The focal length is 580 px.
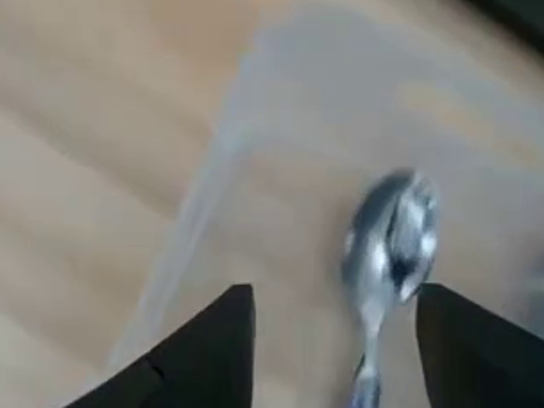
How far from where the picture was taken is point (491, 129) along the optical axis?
0.783 ft

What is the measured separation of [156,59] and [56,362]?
0.112 metres

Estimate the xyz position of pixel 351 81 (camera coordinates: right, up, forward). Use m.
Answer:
(0.032, 0.049, 0.230)

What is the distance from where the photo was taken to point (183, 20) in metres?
0.219

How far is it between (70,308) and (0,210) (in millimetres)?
41

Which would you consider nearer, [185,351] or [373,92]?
[185,351]

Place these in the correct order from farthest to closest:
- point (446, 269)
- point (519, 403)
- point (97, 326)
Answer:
point (446, 269) > point (97, 326) > point (519, 403)

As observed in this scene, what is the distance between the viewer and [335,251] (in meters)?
0.218

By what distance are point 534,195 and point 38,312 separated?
19.7 centimetres

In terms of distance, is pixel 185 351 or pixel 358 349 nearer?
pixel 185 351

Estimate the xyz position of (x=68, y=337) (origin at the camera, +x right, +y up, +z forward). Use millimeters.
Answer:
(-69, -45, 199)

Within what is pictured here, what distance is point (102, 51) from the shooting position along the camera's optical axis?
0.212 metres

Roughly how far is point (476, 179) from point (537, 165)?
0.097 feet

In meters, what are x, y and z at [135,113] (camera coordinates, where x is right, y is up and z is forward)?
(-0.049, 0.033, 0.212)

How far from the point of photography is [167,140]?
0.213m

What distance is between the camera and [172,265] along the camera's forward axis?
0.208 metres

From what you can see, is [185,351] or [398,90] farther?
[398,90]

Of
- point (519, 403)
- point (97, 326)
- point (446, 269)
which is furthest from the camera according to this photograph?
point (446, 269)

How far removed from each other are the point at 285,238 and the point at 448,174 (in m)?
0.072

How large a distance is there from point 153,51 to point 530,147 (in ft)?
0.520

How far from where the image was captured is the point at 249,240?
8.42 inches

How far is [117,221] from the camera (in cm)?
20.7

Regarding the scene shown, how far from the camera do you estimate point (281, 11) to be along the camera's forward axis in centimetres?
22.7
